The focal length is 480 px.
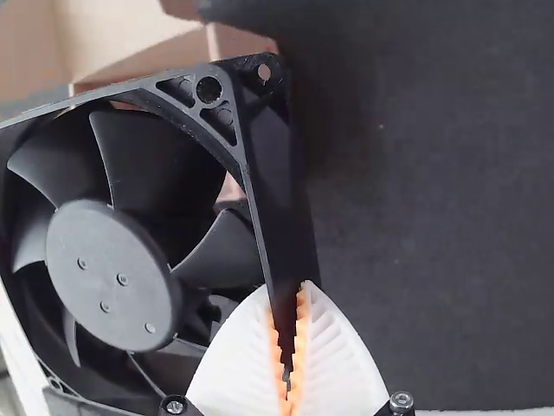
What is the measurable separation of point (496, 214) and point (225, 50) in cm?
22.4

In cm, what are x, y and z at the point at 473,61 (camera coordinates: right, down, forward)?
(13.8, -11.4, 30.3)

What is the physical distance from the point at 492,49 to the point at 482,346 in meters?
0.224

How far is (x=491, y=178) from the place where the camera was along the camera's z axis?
0.311 m

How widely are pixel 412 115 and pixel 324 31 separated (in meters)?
0.100

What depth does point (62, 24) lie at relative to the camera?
355 millimetres

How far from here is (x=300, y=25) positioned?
0.366 meters

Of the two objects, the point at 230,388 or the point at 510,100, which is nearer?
the point at 230,388

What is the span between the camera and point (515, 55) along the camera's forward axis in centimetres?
28.6

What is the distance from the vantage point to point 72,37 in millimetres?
358

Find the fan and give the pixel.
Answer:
[129, 261]

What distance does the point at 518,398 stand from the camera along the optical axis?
12.40 inches

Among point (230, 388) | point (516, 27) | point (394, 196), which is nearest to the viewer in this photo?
point (230, 388)

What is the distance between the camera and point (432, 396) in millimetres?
355

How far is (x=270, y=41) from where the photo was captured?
369 mm

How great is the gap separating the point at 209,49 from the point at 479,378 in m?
0.323

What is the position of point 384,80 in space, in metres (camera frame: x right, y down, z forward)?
(0.076, -0.104, 0.340)

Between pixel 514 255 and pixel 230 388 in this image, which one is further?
pixel 514 255
